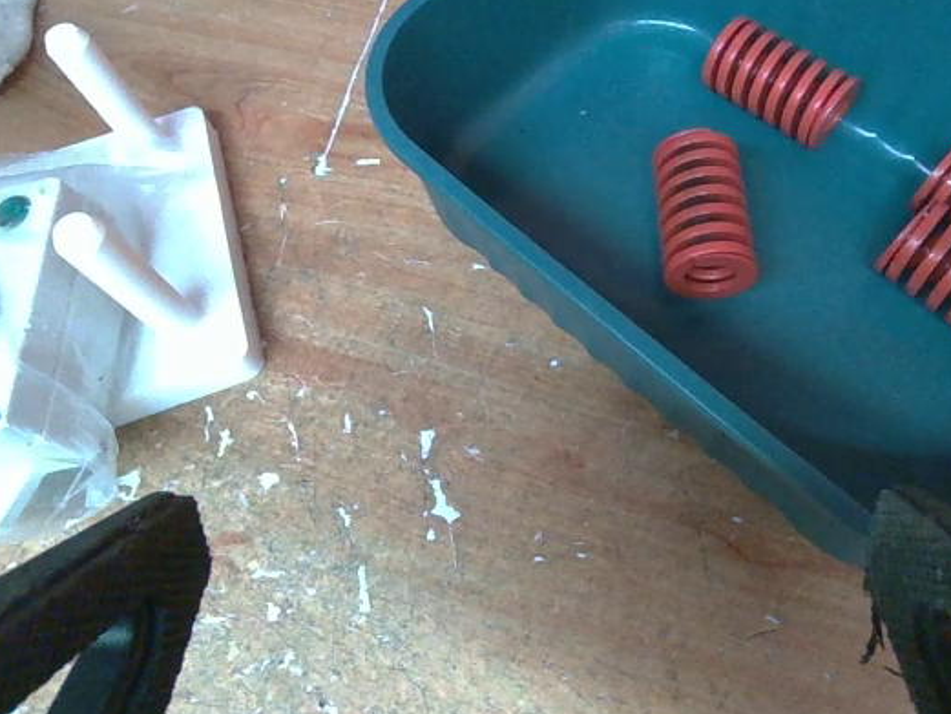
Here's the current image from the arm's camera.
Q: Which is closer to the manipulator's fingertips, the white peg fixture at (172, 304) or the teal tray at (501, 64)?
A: the white peg fixture
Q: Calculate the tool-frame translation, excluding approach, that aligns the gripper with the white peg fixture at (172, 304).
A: left by 0.115 m / down by 0.034 m
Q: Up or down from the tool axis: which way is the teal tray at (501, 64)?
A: up
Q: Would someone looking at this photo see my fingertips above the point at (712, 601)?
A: yes
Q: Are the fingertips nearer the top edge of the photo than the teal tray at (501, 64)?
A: no
